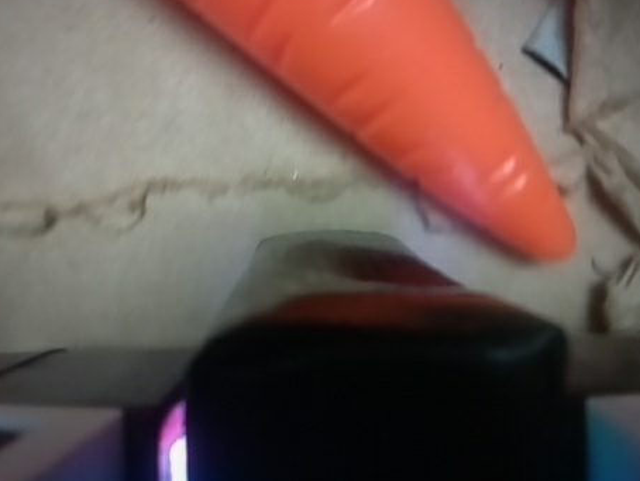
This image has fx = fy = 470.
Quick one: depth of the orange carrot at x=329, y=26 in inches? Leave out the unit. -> 2.0
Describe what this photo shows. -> A toy carrot lies at the top of the view on a light tan surface that is torn and creased in places. A dark, glossy part, probably the gripper's, fills the bottom middle, with blurry pink and blue patches at the lower edges.
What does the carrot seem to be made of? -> Shiny plastic
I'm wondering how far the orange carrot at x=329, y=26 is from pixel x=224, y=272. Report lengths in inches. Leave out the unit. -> 1.3
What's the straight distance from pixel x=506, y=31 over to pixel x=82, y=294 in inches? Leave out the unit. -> 2.8
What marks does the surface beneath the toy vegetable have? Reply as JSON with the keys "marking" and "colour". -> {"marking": "a ragged, torn-looking line", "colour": "brown"}
